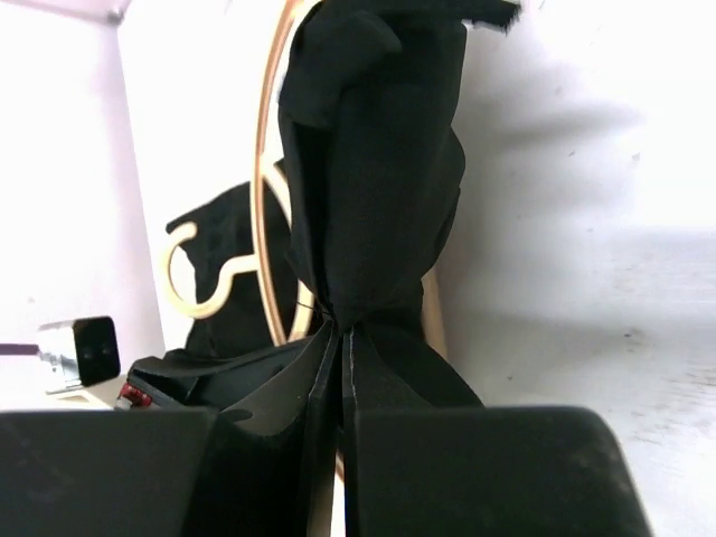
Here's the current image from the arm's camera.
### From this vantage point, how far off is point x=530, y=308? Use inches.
9.3 in

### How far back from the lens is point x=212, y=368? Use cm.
27.5 cm

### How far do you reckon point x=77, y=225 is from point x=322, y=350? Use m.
0.776 m

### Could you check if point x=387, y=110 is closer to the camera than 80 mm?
no

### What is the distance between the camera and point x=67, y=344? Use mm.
270 mm

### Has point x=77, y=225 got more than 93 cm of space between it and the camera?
no

